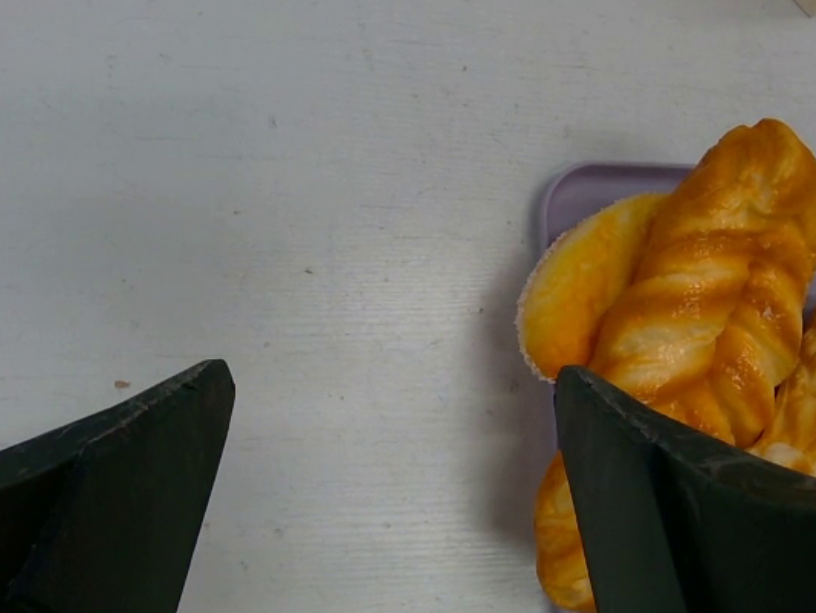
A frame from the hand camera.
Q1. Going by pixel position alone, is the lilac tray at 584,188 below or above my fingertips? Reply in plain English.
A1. In the picture, the lilac tray at 584,188 is above the fingertips.

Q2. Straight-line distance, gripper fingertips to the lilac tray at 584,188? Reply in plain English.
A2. Approximately 23.6 centimetres.

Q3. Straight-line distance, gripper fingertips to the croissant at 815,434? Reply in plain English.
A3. Approximately 21.8 centimetres.

